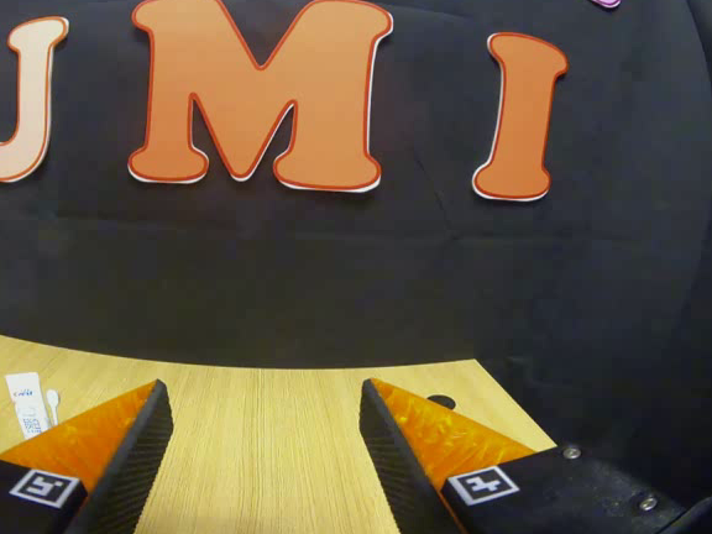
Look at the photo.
Which is at less depth: the surface at column 147, row 350 or the surface at column 252, row 453?
surface at column 252, row 453
Is it the case that the surface at column 436, row 265 lies farther from the camera than the surface at column 438, row 113?
Yes.
Report the point-to-point distance between the surface at column 436, row 265 and the surface at column 252, row 453. Answer in centimetres. Just the number.
40.3
The surface at column 503, row 233 is how far from the camera (centimetres)? Just the number.
60.5
How far is the surface at column 122, row 220 from me, looking through this camera (centimetres)? Just the number.
48.5
Check whether the distance from the camera to the surface at column 481, row 118 exceeds 100 cm.
No.
